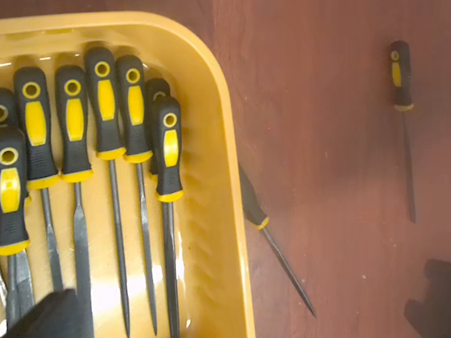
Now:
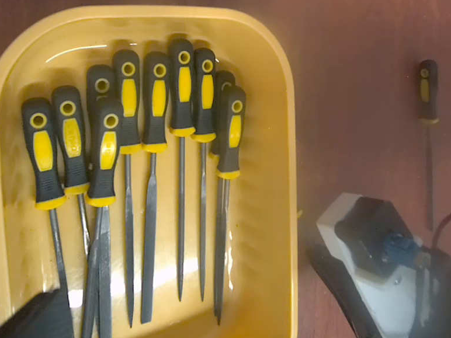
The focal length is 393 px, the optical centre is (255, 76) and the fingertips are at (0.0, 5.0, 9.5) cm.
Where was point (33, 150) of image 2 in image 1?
out of view
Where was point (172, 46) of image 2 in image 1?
[88, 57]
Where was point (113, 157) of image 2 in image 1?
[17, 197]
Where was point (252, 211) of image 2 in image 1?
[202, 232]
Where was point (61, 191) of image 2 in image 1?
out of view
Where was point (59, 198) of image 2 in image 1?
out of view
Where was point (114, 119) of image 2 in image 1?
[12, 153]
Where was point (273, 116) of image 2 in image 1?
[211, 127]
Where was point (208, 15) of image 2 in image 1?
[120, 21]
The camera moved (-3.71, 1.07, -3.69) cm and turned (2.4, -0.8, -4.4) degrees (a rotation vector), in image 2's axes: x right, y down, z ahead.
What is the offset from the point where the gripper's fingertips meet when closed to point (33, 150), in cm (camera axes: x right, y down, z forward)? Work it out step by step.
Same point in image 1: out of view, so can't triangulate
Depth: about 22.5 cm
Right of the camera: about -12.7 cm
Down from the camera: about 3.9 cm
From the fingertips = (right, down, depth) - fingertips = (-12.7, 3.9, 22.5) - (0.0, 5.0, 9.5) = (-12.7, -1.1, 13.0) cm
Between the fingers? no
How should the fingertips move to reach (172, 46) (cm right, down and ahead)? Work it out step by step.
Same point in image 1: (88, 57)
Lens distortion: small
Corrected for the turn = (88, 57) rotated by (-2.4, 0.8, 4.4) degrees = (96, 61)
Parallax in x = 96 - 172 = -76 px
Pixels from centre = 96 - 255 = -159 px
Depth = (focal length * move right - pixels from centre * move ahead) / parallax = (393 * (-3.71) - (-159) * (-3.69)) / (-76) = (-1458.03 - 586.71) / (-76) = -2044.74 / (-76) = 26.9 cm
Right of the camera = (x - centre x) * depth / focal length = (172 - 255) * 26.9 / 393 = -5.7 cm
Down from the camera = (y - centre y) * depth / focal length = (46 - 76) * 26.9 / 393 = -2.1 cm
From the fingertips = (right, down, depth) - fingertips = (-5.7, -2.1, 26.9) - (0.0, 5.0, 9.5) = (-5.7, -7.1, 17.4) cm
Between the fingers? no
